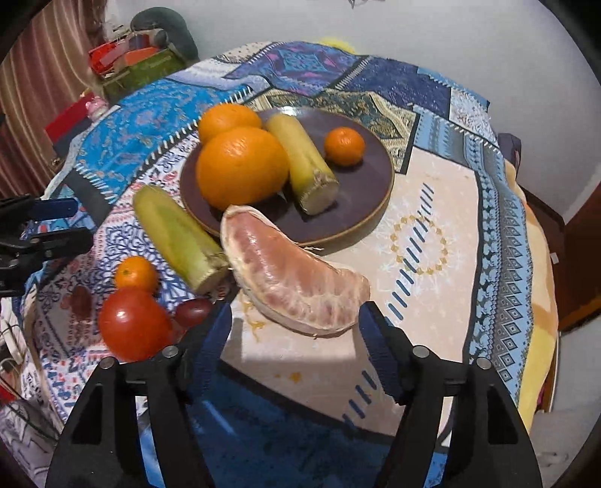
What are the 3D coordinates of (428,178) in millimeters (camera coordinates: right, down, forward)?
(143, -75, 207)

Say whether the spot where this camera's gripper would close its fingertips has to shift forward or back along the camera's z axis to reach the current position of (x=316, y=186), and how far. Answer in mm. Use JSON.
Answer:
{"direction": "forward", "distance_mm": 22}

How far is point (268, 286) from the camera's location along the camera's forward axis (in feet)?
0.40

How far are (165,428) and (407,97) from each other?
464 millimetres

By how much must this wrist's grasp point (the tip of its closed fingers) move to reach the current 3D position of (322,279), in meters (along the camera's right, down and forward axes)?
(0.015, -0.019, 0.000)

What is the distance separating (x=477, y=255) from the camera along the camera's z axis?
0.16 meters

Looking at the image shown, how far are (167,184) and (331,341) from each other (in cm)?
20.2

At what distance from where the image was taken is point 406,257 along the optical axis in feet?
0.54

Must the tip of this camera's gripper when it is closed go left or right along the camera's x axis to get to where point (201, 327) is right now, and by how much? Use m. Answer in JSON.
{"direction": "left", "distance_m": 0.039}

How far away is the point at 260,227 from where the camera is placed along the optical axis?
136 mm

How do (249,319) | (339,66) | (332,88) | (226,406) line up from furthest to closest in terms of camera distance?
(339,66) > (332,88) > (249,319) > (226,406)

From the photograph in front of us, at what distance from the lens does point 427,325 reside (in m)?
0.14

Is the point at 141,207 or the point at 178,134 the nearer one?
the point at 141,207

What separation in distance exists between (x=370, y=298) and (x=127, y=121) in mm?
399

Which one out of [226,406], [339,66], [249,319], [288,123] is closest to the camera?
[226,406]

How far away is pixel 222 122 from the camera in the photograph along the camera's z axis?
17.9 centimetres

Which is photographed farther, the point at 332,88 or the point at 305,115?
the point at 332,88

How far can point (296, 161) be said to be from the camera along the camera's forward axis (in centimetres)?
16.2

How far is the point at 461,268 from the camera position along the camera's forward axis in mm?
157

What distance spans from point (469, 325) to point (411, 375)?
11.8 centimetres

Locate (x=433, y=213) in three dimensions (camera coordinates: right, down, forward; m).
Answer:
(0.128, -0.033, 0.183)

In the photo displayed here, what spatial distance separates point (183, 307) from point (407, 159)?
0.26m

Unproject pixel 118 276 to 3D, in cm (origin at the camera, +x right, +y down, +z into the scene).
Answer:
(-12.0, 1.9, 12.6)

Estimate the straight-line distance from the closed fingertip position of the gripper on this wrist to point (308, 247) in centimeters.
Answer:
4.6

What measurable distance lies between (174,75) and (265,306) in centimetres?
49.6

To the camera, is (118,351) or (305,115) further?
(305,115)

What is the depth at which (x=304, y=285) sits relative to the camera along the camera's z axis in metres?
0.12
